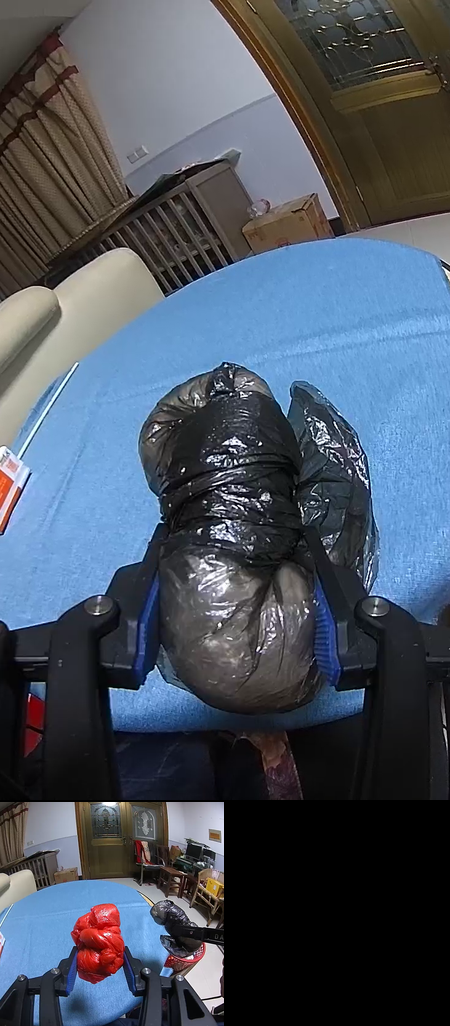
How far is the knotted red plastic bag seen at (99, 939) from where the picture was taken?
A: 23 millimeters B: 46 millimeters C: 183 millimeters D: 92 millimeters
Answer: D: 92 millimeters
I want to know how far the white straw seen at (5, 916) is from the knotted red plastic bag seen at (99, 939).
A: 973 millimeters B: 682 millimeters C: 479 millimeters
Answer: B: 682 millimeters
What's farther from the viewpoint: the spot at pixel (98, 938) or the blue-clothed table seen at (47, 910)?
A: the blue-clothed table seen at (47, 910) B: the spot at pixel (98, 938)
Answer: A: the blue-clothed table seen at (47, 910)
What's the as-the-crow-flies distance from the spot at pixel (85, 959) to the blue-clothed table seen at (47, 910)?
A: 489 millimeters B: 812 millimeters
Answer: A: 489 millimeters
